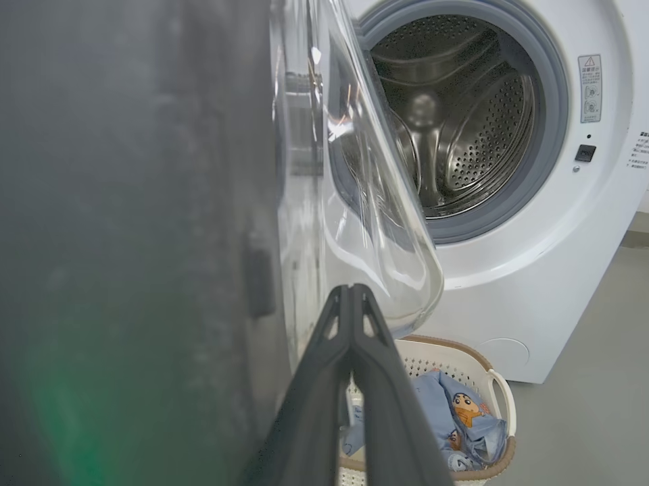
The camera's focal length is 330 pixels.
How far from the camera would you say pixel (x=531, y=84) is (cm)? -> About 38.5cm.
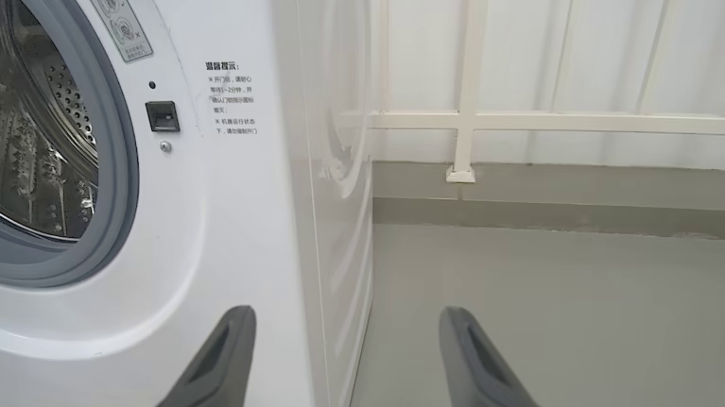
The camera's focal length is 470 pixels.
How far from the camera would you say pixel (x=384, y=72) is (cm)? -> About 109.3cm.
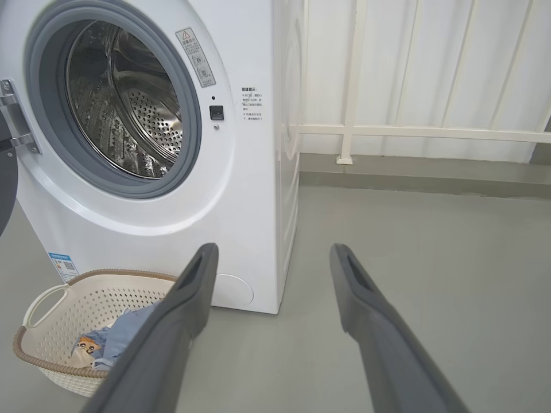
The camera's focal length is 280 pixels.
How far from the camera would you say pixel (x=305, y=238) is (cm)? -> About 91.3cm.
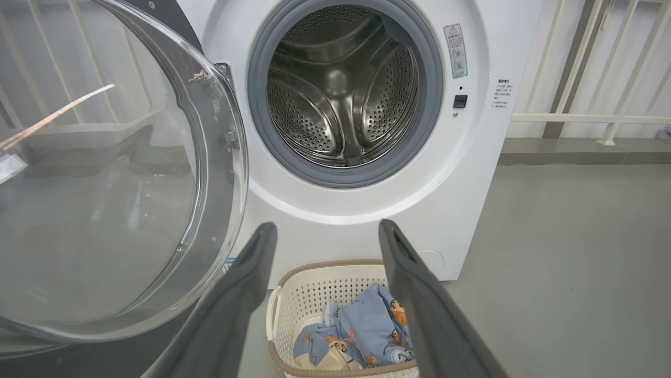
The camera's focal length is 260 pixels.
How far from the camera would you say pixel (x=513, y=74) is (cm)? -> About 41.1cm.
